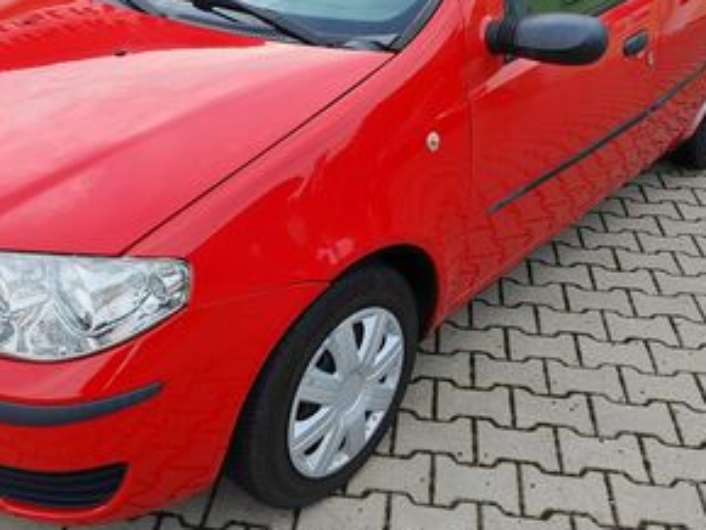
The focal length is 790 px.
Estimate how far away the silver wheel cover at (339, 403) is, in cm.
173.2
